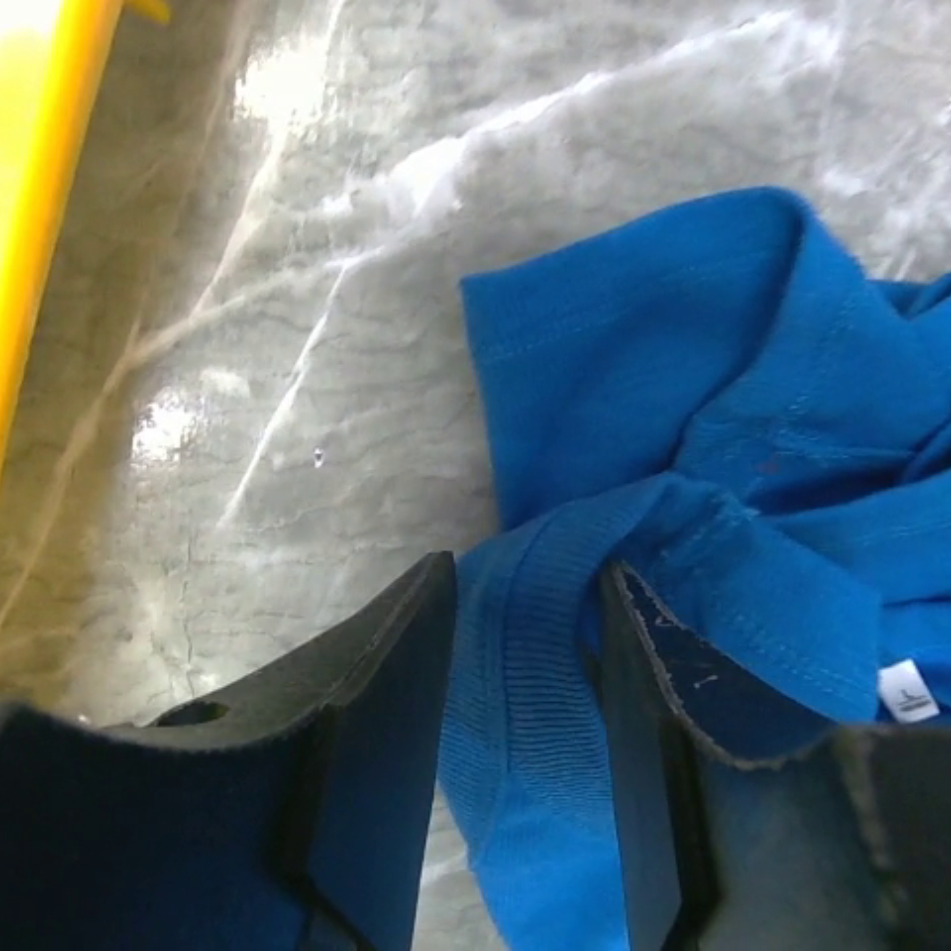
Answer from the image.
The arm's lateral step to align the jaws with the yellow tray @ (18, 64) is 49 mm left.
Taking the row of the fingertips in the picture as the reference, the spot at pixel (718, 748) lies below it.
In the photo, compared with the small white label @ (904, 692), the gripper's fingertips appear higher.
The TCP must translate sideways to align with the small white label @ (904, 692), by 97 mm right.
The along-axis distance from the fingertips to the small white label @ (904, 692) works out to 6 mm.
